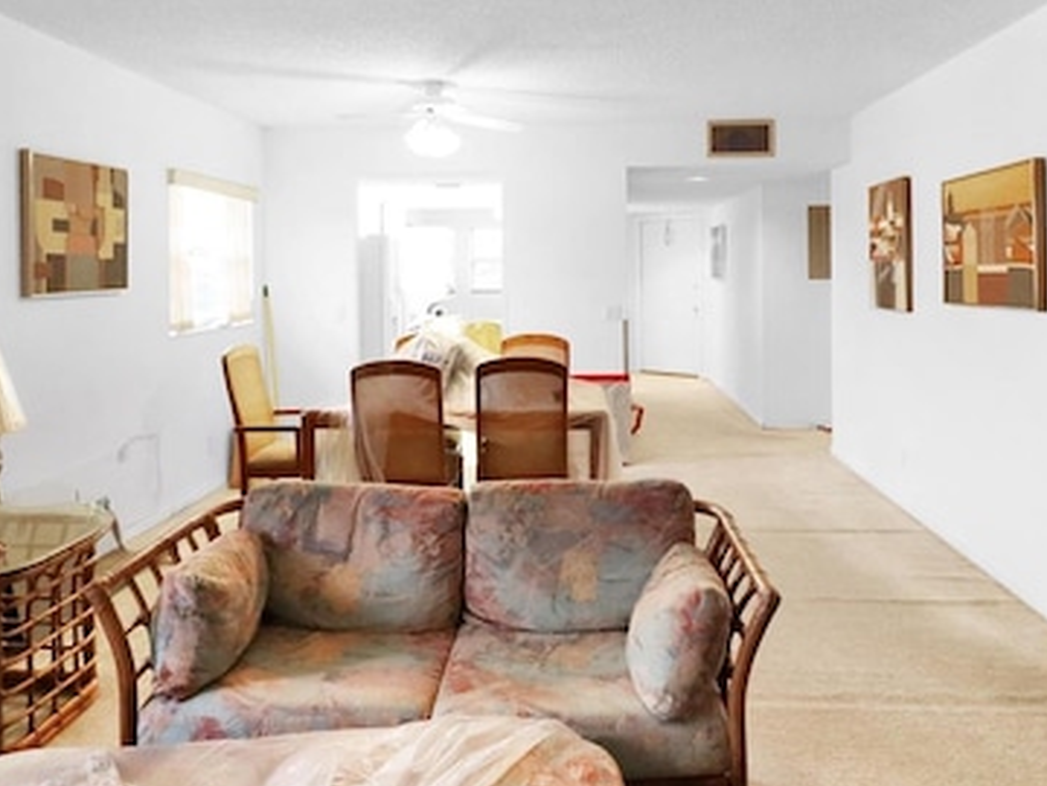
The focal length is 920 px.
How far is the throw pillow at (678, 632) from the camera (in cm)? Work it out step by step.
Endpoints: (694, 545), (657, 719)
Physical size: about 38.9 cm
Size in pixels = sqrt((694 - 657)^2 + (719 - 545)^2) = 178 px
Distance = focal length * physical size / size in pixels = 920 * 38.9 / 178 = 201.1 cm
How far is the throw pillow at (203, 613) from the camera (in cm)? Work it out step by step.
Endpoints: (232, 528), (187, 698)
Physical size: about 40.6 cm
Size in pixels = sqrt((232 - 187)^2 + (698 - 528)^2) = 176 px
Distance = focal length * physical size / size in pixels = 920 * 40.6 / 176 = 212.2 cm
